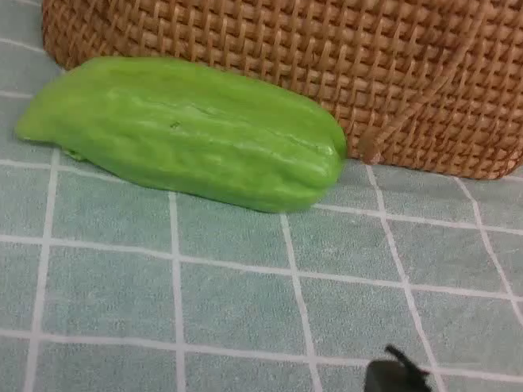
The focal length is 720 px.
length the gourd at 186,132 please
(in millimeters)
roughly 121mm

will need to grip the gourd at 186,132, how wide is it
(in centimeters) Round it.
roughly 5cm

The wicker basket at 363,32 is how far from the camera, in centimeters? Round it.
roughly 29cm

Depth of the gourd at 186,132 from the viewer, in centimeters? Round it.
roughly 27cm

